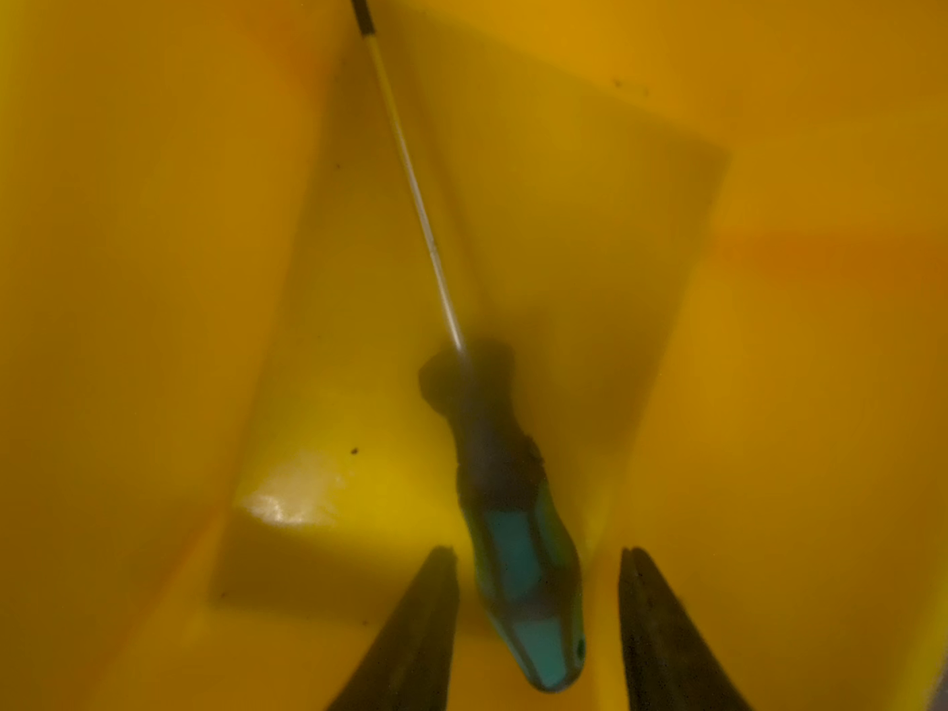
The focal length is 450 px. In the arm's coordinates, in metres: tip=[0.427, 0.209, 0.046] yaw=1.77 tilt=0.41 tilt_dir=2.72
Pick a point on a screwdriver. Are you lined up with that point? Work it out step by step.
Screwdriver: pixel (524, 552)
Going straight down, the gripper lands at: (528, 535)
Gap right in the picture ≈ -0.001 m
Gap up in the picture ≈ -0.003 m
Picture right, in the arm's axes = (cos(yaw), sin(yaw)) = (cos(1.77), sin(1.77)) = (-0.198, 0.980)
Picture up, in the arm's axes = (-sin(yaw), cos(yaw)) = (-0.980, -0.198)
Move = gap right * picture right + gap up * picture up = -0.001 * (-0.198, 0.980) + (-0.003) * (-0.980, -0.198) = (0.003, 0.000) m
Target = tip + move = (0.427, 0.209) + (0.003, 0.000) = (0.430, 0.209) m
Distance to move = sqrt(0.003^2 + 0.000^2) = 0.003 m
Lined up (within 0.02 m)? 0.003 < 0.02, so yes
